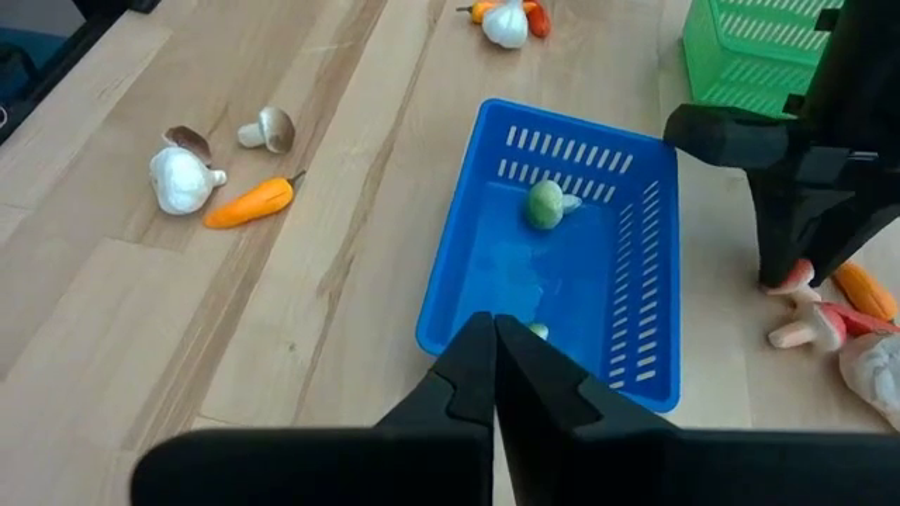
Do I correct left or right to get aligned with the mushroom @ (x=270, y=132)?
left

Is the closest approach of the TCP's axis to the garlic bulb @ (x=504, y=26) within 4 cm? (yes/no)
no

How far across, left or right, is the blue basket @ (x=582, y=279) from the jaws (centimeters)? A rough figure will do. Just the number. Positive means left.
-7

Should the end effector go left or right so it's aligned with the orange carrot @ (x=267, y=198)?
left

In its own camera frame, must the tool tip rise or drop to point straight at the mushroom @ (x=270, y=132)?
up

